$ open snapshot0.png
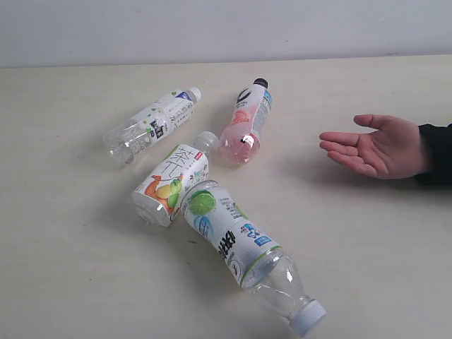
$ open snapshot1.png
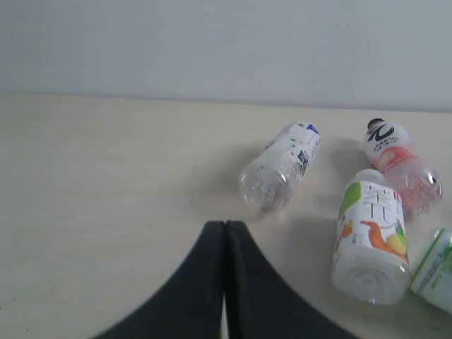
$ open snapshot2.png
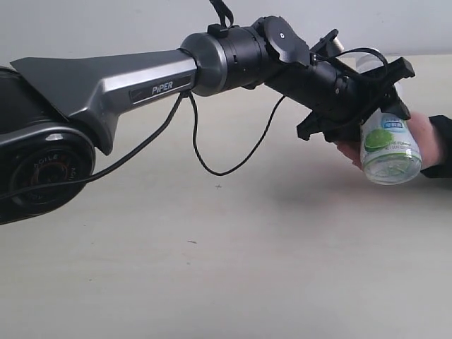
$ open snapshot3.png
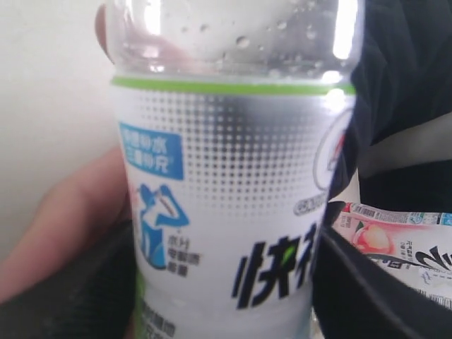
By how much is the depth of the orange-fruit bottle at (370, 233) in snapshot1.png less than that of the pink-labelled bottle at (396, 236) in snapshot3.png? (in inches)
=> 3.9
